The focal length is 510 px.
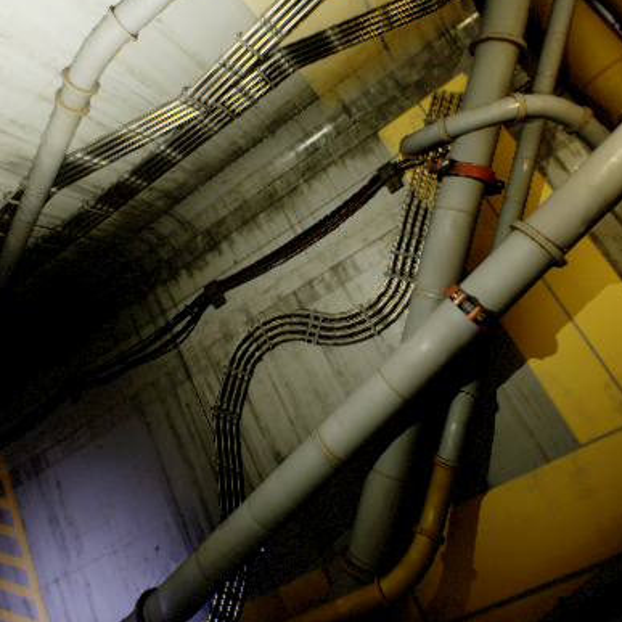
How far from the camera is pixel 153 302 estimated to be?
7.98 metres

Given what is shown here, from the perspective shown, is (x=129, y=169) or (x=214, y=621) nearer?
(x=129, y=169)

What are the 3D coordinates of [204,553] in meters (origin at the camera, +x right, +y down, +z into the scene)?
(-1.21, 2.69, 6.03)

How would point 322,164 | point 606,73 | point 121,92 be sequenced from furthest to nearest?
1. point 322,164
2. point 606,73
3. point 121,92

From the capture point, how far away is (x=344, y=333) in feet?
22.1

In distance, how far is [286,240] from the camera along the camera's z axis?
7.22 metres

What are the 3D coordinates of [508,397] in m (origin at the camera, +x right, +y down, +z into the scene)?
(2.25, 0.96, 6.09)

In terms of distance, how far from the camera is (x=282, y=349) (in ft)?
23.4

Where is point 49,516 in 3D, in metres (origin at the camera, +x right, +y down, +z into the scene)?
(-4.20, 3.24, 8.44)

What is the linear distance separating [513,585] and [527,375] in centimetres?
227

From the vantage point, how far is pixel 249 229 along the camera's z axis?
24.4 feet

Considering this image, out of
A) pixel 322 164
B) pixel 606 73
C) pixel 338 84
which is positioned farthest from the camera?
pixel 322 164

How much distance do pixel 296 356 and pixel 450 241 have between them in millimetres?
2607

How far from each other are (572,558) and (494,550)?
2.56 ft

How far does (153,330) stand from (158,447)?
1.73m

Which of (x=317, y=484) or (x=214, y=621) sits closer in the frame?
(x=317, y=484)

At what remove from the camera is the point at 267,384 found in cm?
719

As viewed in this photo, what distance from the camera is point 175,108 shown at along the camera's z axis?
5.40 metres

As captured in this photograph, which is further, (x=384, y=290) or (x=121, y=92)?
(x=384, y=290)

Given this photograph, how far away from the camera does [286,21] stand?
16.4ft

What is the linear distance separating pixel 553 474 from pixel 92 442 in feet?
21.4

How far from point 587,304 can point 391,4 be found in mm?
4051

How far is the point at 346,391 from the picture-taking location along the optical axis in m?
6.79
